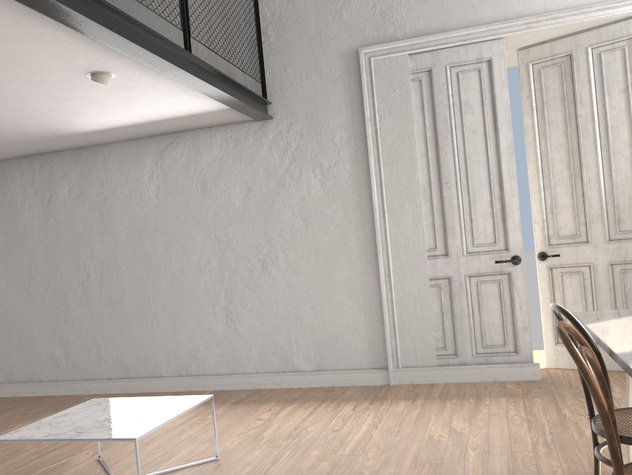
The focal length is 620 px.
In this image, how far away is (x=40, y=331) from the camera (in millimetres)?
6338

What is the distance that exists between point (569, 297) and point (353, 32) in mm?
2954

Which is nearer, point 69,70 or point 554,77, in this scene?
point 69,70

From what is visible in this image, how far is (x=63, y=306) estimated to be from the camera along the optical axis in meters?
6.26

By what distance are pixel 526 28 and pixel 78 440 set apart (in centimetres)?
443

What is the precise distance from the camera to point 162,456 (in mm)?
3882

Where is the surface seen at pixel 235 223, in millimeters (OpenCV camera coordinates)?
(-747, -129, 5743)

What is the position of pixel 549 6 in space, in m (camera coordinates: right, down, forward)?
(1.88, -1.85, 4.99)

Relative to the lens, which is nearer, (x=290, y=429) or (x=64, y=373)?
(x=290, y=429)

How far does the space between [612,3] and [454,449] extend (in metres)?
3.64

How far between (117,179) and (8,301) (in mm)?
1806

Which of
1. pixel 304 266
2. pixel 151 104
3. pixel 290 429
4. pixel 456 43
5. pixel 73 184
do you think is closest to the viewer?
pixel 290 429

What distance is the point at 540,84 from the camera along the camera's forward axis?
5.36 meters

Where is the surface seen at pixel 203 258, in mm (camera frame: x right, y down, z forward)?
(-1069, 198, 5834)

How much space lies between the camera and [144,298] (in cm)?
601

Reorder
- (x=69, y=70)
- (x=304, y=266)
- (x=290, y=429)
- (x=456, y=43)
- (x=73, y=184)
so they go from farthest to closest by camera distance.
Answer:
1. (x=73, y=184)
2. (x=304, y=266)
3. (x=456, y=43)
4. (x=290, y=429)
5. (x=69, y=70)

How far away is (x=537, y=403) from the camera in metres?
4.29

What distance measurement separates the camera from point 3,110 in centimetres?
461

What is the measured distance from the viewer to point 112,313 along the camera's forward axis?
6105 millimetres

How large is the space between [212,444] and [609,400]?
110 inches

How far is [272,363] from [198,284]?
1.03m

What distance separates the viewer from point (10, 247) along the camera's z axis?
6.44m

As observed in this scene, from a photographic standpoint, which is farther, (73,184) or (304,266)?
(73,184)
